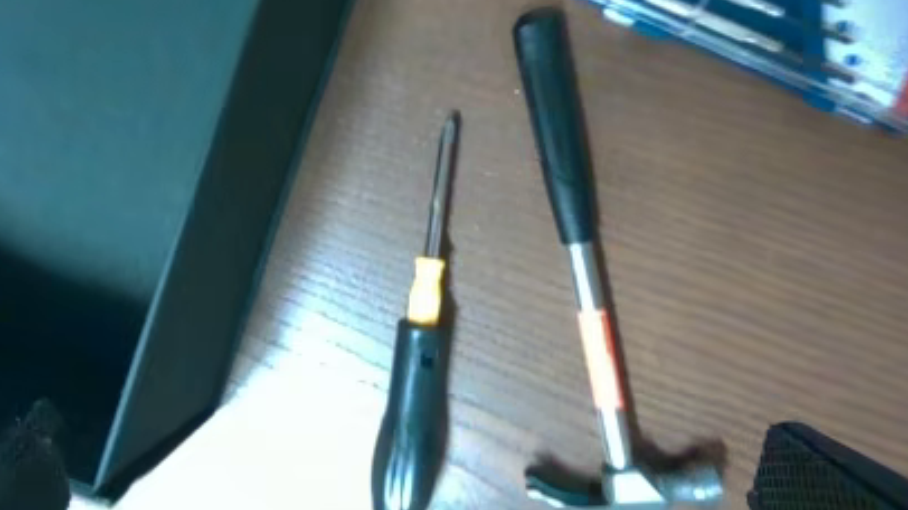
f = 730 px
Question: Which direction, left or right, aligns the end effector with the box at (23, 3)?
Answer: left

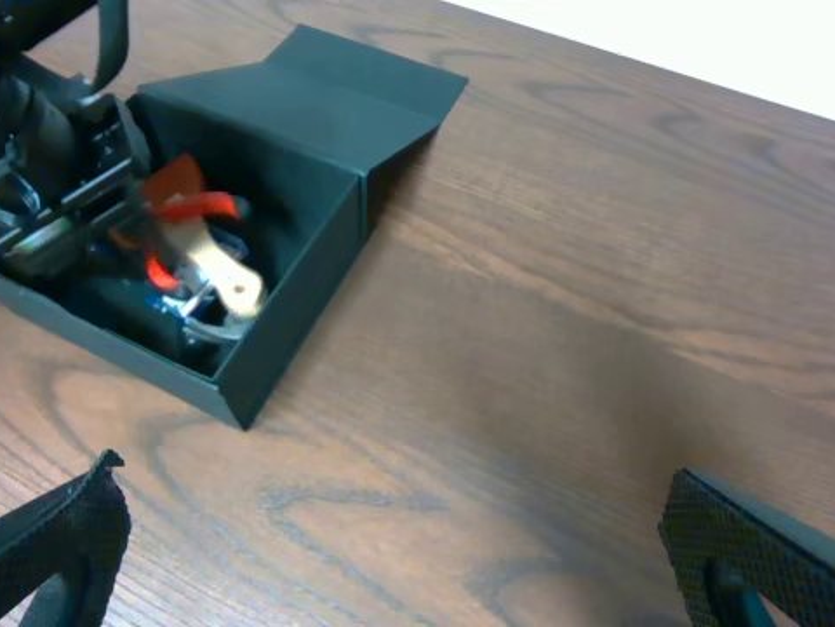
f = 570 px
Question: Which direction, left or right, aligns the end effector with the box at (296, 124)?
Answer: left

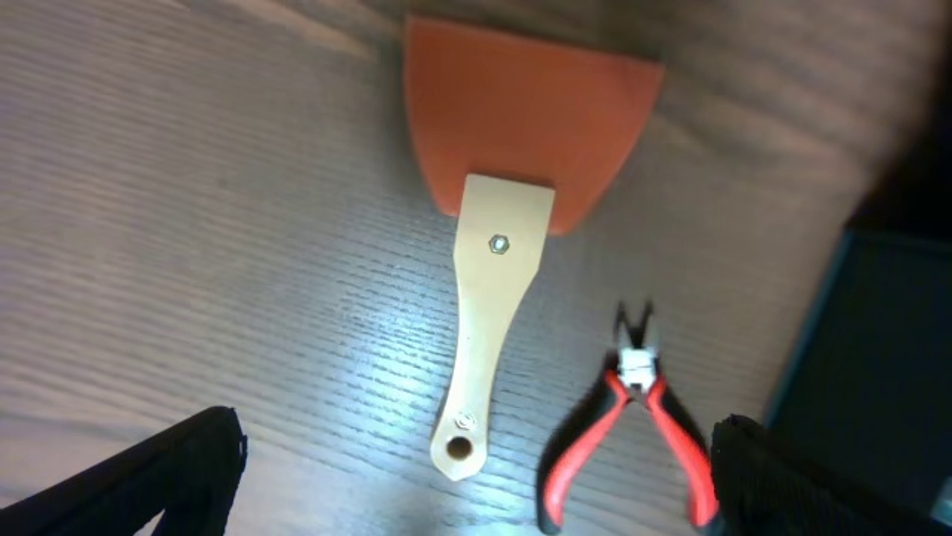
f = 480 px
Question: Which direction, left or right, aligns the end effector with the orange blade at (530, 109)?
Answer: right

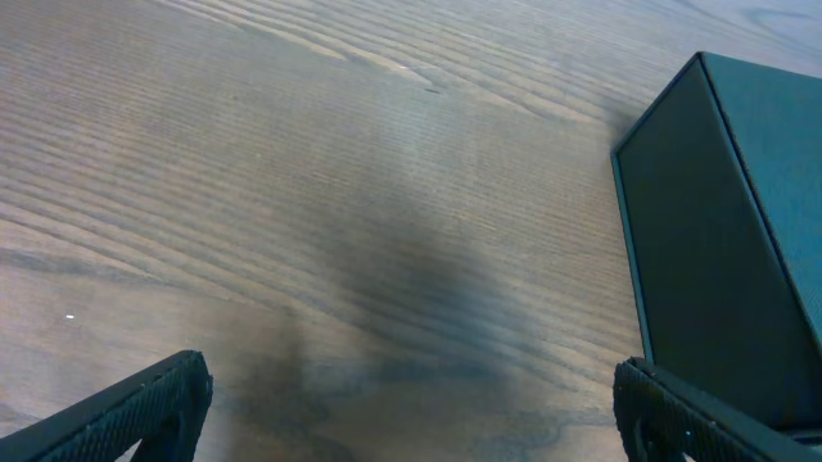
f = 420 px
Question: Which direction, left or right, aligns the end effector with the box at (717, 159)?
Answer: right

